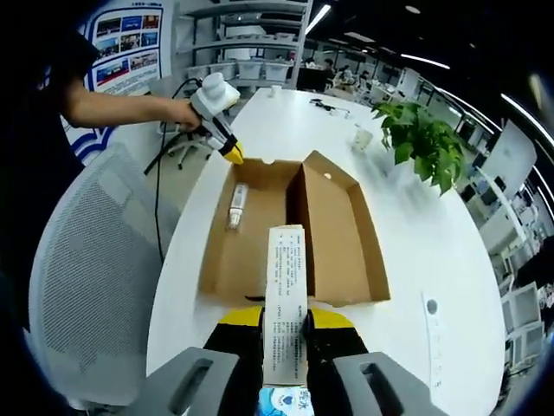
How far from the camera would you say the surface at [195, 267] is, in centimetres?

Approx. 30.6 centimetres

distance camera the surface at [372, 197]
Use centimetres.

Approx. 49.5 centimetres

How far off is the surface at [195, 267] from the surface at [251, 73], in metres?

Approx. 2.282 metres

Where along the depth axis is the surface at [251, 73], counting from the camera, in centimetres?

Approx. 161.3 centimetres

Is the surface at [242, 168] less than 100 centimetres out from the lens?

Yes

